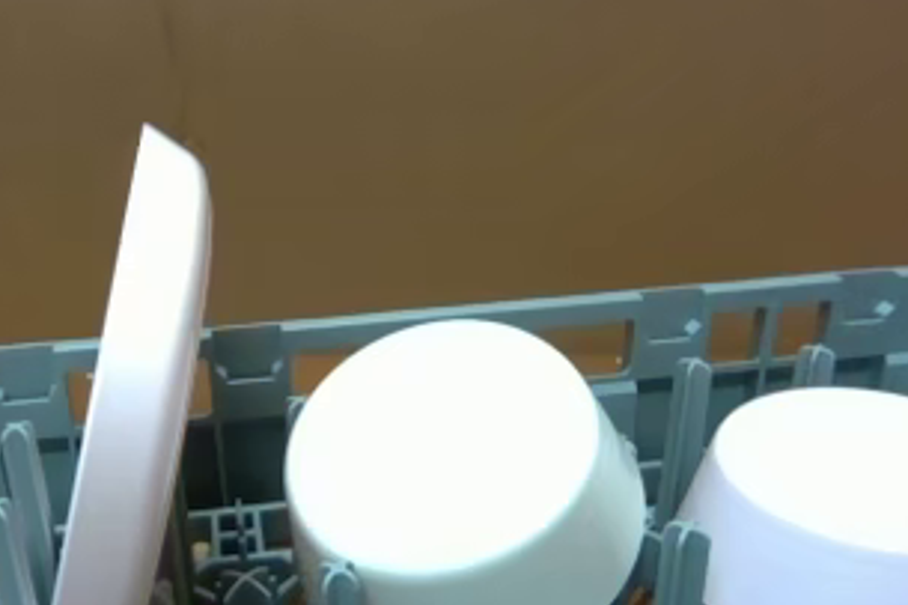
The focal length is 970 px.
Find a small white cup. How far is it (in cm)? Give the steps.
Pixel: (459, 460)
Endpoints: (358, 570), (595, 404)
Size in pixels = √((595 - 358)² + (570 - 404)²) = 289 px
Real size ≈ 8.5 cm
Distance = focal length × real size / size in pixels = 970 × 8.5 / 289 = 28.5 cm
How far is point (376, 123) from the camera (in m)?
0.577
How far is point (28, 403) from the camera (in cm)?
40.6
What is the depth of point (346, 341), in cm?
40.8
